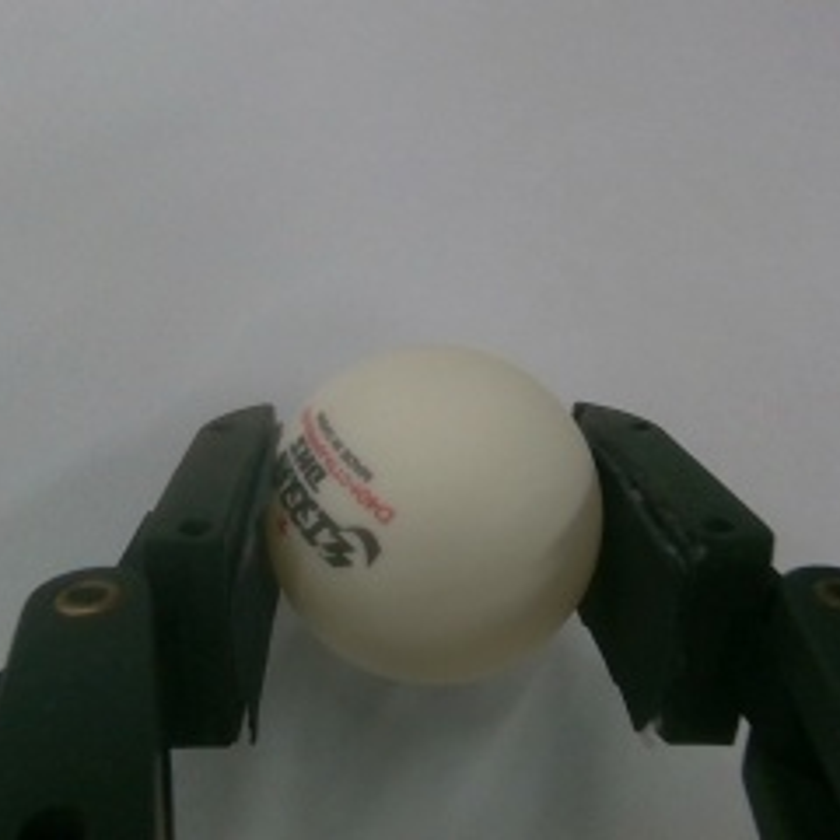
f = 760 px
<question>To grasp the white table tennis ball, what opening width is needed?</question>
<answer>0.032 m</answer>
<question>How much distance separates the camera from the white table tennis ball?</question>
<answer>0.064 m</answer>
